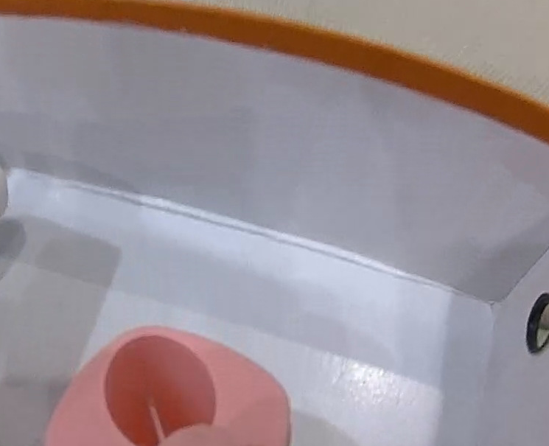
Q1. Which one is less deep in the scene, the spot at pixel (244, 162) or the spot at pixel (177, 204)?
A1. the spot at pixel (244, 162)

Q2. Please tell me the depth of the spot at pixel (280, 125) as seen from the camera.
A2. 18.6 centimeters

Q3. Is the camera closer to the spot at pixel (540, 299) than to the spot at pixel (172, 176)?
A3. yes

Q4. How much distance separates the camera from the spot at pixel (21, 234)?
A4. 23.0 centimeters

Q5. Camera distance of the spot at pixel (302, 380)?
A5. 21.1 centimeters

